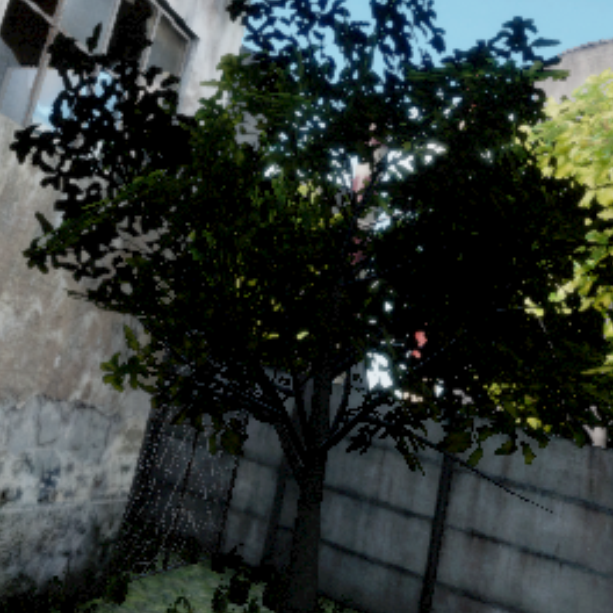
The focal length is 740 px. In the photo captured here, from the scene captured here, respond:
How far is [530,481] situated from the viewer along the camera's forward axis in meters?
13.7

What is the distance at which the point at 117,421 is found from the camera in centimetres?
1031

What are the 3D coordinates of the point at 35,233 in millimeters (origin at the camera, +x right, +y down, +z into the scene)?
(-3048, -838, 7900)

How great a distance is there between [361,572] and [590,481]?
4.17m

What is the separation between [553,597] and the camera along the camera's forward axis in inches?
529

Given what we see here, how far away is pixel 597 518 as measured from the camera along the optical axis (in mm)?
13365

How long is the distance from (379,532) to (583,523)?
3.30 metres

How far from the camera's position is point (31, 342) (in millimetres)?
8216

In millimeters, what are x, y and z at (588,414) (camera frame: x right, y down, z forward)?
(2288, 824, 6940)

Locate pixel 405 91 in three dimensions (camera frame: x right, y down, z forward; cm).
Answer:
(90, -211, 717)

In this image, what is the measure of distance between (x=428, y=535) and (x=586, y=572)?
7.90 ft

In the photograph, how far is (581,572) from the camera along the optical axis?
1335 cm

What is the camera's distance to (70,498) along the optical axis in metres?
9.59

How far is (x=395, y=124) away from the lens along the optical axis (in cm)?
639

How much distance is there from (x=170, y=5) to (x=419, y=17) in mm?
3853

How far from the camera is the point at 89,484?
995 cm
